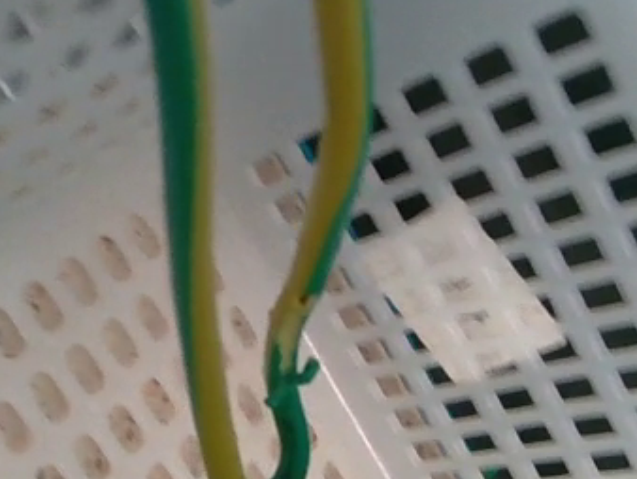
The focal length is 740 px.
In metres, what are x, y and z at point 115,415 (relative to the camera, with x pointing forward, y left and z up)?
(0.153, 0.043, -0.037)

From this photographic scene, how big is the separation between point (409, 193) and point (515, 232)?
0.079ft

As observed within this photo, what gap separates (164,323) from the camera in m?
0.163

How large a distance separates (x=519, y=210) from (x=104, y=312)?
9.1 cm

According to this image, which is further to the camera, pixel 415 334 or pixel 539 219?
pixel 415 334

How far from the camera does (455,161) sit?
0.518ft

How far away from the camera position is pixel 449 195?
16.3 cm

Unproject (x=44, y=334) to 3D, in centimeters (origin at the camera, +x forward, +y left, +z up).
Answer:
(14.6, 5.6, -1.9)

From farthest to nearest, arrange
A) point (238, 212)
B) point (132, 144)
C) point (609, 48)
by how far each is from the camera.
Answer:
point (238, 212)
point (132, 144)
point (609, 48)

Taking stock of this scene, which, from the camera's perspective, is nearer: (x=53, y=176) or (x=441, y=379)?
(x=53, y=176)

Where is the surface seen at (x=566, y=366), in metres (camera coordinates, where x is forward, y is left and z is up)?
(0.172, -0.057, -0.029)

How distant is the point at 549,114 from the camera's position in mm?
146

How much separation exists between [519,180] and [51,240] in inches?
3.82

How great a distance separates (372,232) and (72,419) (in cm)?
8.0

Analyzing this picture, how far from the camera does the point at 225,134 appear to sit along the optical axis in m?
0.170

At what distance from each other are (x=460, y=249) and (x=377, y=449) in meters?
0.063

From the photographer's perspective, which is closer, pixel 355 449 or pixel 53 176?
pixel 53 176

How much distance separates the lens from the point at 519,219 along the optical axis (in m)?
0.159

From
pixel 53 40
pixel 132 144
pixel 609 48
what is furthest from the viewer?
pixel 132 144

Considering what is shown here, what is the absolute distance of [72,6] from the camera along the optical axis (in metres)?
0.082

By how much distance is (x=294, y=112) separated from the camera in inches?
6.49

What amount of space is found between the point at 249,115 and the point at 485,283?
0.066m

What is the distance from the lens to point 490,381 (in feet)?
0.599
